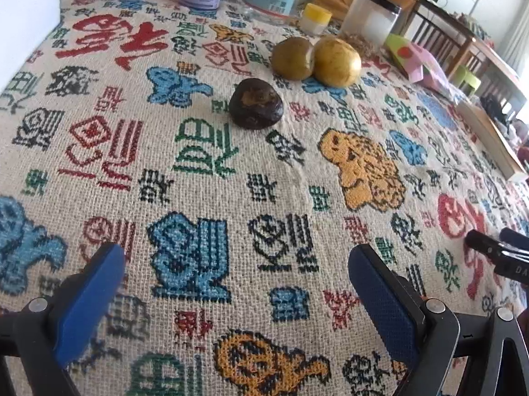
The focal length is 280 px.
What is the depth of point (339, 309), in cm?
13.9
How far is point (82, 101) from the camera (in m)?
0.19
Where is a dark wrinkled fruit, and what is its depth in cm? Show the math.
Location: (255, 107)
Opposite edges: (233, 94), (280, 117)
Size in the image = √((280 - 233)² + (117 - 94)²) = 52 px
Physical size ≈ 4.0 cm
Depth = focal length × physical size / size in the image = 280 × 4.0 / 52 = 21.5 cm
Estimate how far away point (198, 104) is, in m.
0.22
